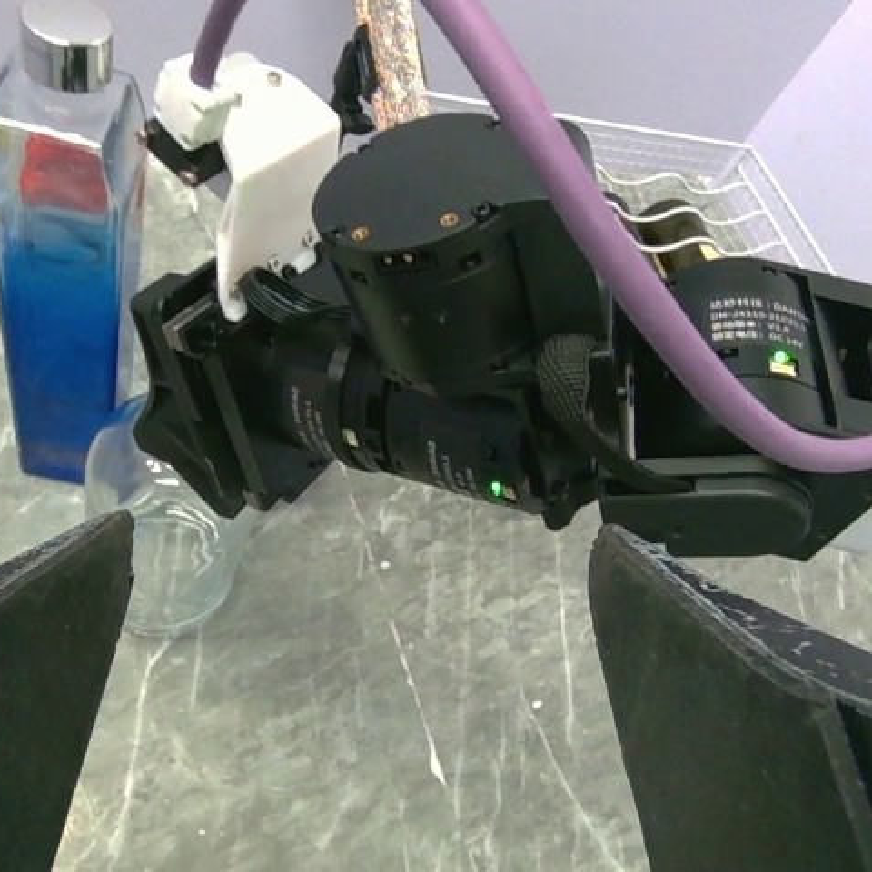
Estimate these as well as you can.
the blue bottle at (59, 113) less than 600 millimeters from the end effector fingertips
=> yes
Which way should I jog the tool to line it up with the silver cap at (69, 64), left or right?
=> I'm going with left.
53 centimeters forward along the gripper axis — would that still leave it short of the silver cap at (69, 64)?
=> no
